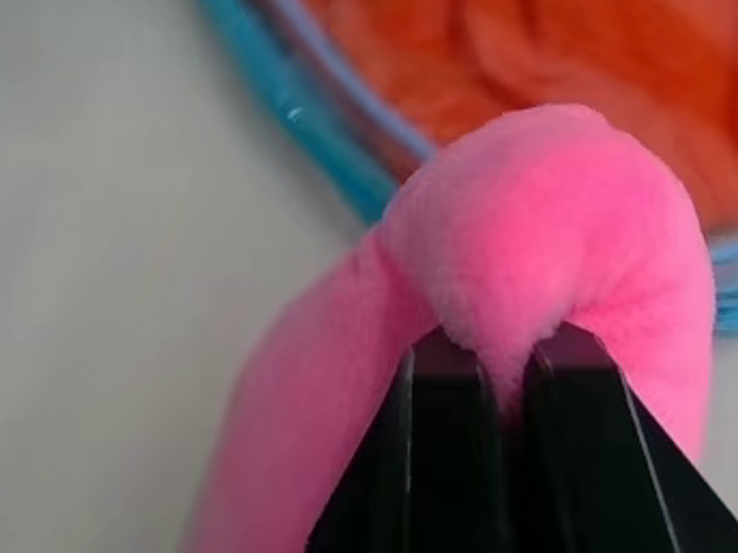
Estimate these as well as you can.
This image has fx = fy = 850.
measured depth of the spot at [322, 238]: 8.1in
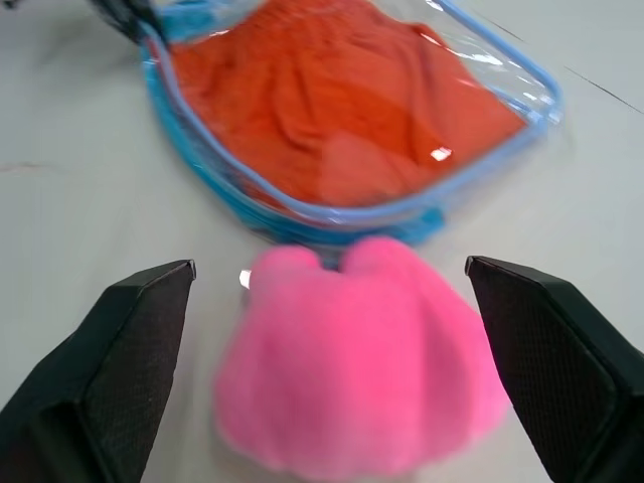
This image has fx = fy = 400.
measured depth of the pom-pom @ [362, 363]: 4.4in
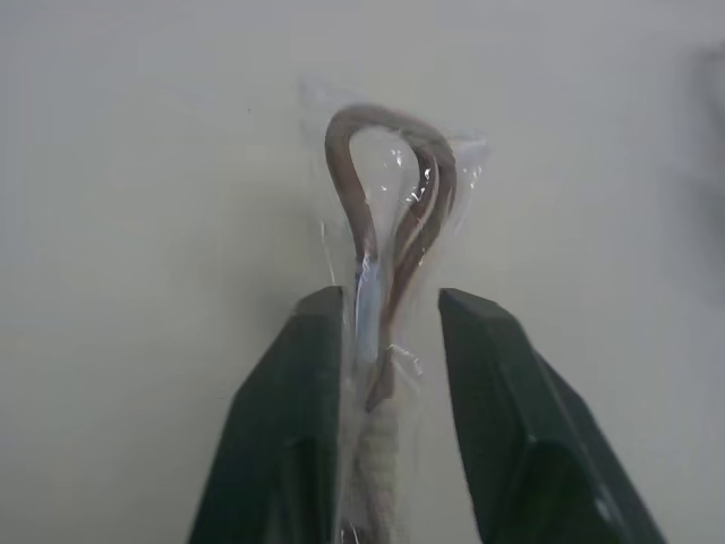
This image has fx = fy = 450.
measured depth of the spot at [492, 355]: 2.7in
